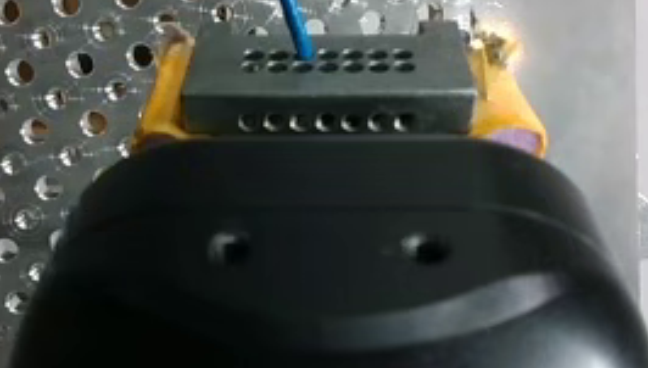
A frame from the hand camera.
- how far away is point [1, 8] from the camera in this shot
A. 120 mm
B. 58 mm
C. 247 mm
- C. 247 mm
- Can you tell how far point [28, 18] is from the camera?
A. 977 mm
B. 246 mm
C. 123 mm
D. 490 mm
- B. 246 mm
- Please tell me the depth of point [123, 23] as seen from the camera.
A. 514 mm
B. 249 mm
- B. 249 mm
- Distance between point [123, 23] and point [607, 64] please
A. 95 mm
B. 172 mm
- B. 172 mm
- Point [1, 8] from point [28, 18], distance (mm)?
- 10 mm
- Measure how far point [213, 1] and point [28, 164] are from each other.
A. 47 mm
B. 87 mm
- B. 87 mm
